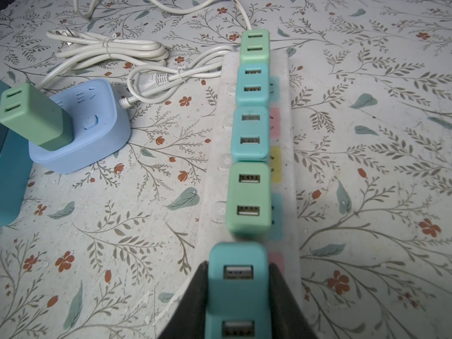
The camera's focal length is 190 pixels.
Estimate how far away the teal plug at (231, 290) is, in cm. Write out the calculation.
Physical size: about 2.3 cm
Opposite edges: (208, 290), (268, 290)
Size in the image = 268 - 208 = 60 px
Distance from the camera = focal length * physical size / size in the image = 190 * 2.3 / 60 = 7.3 cm
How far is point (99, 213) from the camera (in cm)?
19.6
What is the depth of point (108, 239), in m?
0.183
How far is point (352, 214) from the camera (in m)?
0.171
